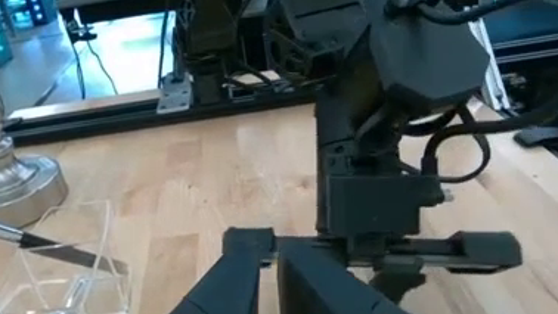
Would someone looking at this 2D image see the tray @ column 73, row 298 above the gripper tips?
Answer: No.
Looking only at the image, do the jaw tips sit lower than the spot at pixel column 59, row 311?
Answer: No.
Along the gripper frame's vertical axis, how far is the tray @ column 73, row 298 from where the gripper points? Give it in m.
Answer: The gripper should go 0.193 m down.
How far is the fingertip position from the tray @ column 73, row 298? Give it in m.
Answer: It's 0.349 m.
